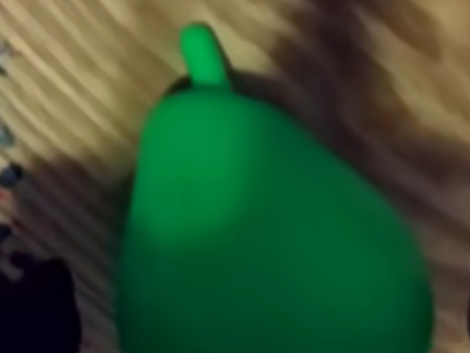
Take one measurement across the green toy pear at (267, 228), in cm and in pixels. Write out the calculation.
Real span ≈ 5.4 cm
Edges: (126, 228), (406, 228)
Apparent span = 406 − 126 = 280 px
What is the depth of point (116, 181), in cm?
14.2
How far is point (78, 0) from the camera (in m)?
0.13
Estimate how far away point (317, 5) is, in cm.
14.0
